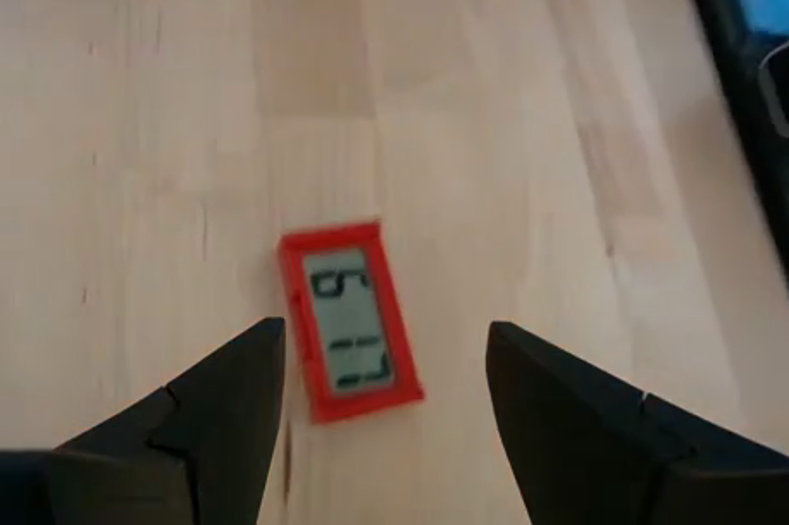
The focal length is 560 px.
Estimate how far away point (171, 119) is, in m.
0.202
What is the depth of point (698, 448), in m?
0.060
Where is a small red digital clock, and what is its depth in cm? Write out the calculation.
Pixel: (348, 321)
Edges: (330, 230), (369, 412)
Apparent span = sqrt((369 - 330)^2 + (412 - 230)^2) = 186 px
Actual span: about 6.0 cm
Distance = focal length * actual span / apparent span = 560 * 6.0 / 186 = 18.1 cm
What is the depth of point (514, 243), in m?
0.220
